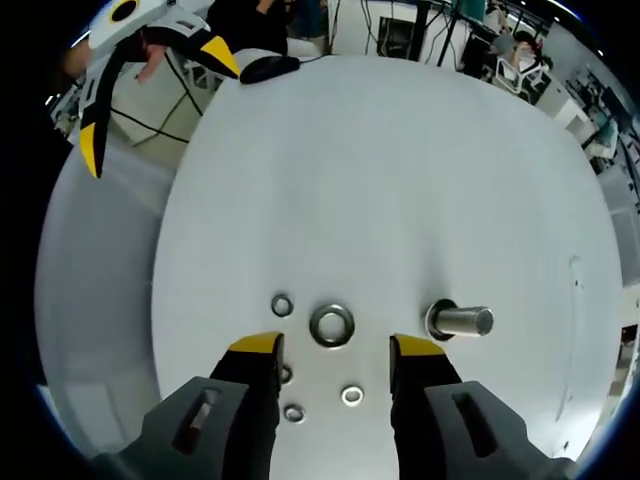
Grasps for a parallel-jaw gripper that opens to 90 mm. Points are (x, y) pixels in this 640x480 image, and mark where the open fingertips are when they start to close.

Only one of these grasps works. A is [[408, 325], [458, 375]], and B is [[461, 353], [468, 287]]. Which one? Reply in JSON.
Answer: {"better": "B", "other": "misses"}

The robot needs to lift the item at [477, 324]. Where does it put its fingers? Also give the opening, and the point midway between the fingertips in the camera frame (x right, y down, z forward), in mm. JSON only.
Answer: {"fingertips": [[431, 296], [479, 346]], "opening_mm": 59, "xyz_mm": [90, 54, 119]}

